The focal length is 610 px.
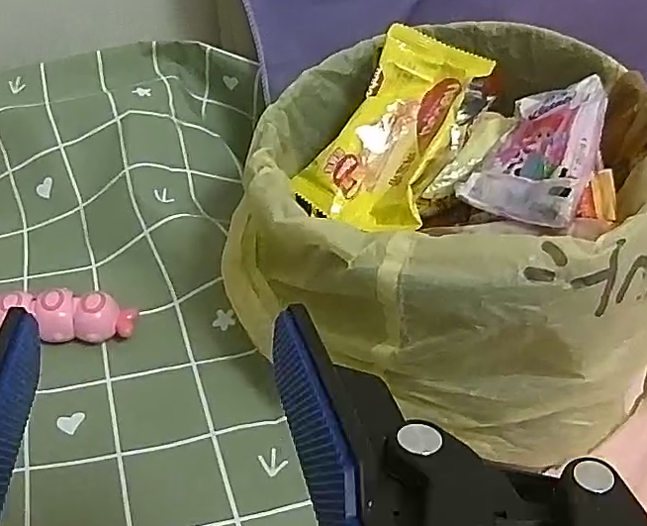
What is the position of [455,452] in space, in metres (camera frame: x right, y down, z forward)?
(0.020, 0.027, 0.083)

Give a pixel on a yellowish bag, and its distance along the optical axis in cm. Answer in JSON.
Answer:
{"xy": [480, 326], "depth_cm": 22.8}

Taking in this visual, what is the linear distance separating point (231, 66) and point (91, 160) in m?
0.134

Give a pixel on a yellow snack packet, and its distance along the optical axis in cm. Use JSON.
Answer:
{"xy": [393, 140], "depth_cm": 31.2}

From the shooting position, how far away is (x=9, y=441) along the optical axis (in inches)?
3.38

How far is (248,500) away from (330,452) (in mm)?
200

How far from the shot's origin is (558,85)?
0.343 meters

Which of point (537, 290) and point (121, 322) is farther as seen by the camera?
point (121, 322)

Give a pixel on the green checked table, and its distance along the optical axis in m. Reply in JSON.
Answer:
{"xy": [136, 497], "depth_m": 0.261}

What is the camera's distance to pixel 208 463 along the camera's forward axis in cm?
28.0

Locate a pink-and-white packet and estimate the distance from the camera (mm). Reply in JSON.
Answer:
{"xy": [538, 160], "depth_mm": 271}

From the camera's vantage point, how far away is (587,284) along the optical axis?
21.5 cm

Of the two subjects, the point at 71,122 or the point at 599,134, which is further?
the point at 71,122

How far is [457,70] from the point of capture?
0.318 meters

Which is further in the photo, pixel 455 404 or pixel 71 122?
pixel 71 122

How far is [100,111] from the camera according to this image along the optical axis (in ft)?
1.353

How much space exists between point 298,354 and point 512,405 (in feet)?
0.571

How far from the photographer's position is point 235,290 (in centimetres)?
31.4

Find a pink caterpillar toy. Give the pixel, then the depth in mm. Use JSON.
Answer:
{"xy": [56, 316], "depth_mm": 318}

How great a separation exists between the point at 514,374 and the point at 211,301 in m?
0.185

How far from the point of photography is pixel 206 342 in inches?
13.35

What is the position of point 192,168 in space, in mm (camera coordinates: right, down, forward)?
(-90, -65, 412)
